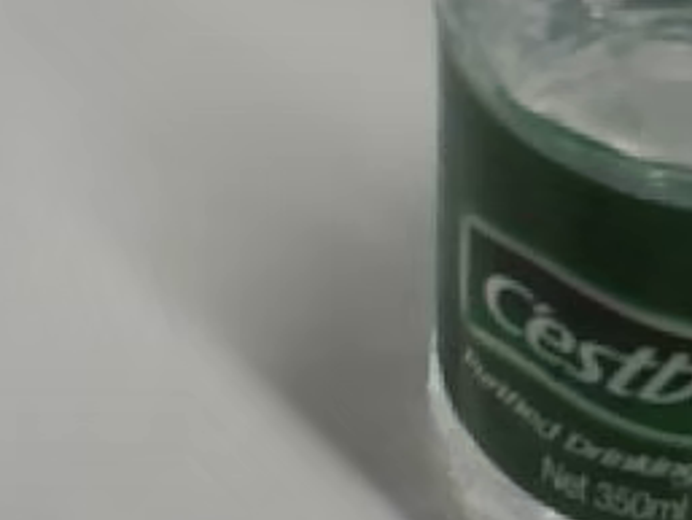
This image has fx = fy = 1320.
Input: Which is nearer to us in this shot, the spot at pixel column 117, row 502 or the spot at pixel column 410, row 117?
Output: the spot at pixel column 117, row 502
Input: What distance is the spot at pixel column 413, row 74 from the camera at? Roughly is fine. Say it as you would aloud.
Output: twenty-five centimetres
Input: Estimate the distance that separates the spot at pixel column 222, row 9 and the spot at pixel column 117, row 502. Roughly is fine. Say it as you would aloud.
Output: eleven centimetres
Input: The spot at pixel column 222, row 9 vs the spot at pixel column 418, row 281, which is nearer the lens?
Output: the spot at pixel column 418, row 281
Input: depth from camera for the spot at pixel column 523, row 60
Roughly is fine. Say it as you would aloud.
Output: twelve centimetres
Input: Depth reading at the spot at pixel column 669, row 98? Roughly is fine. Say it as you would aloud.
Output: eleven centimetres
